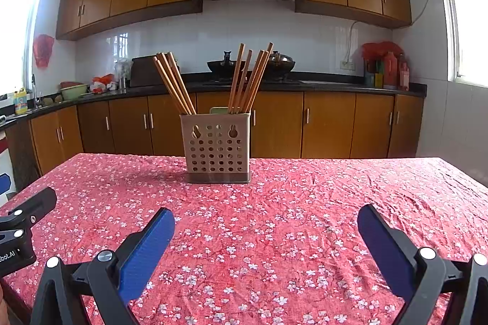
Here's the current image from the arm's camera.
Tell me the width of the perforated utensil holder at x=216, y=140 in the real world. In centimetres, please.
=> 12.5cm
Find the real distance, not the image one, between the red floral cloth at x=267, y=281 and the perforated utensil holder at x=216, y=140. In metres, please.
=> 0.265m
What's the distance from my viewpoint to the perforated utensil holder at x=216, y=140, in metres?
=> 0.402m
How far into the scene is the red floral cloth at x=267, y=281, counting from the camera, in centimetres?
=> 21.2cm
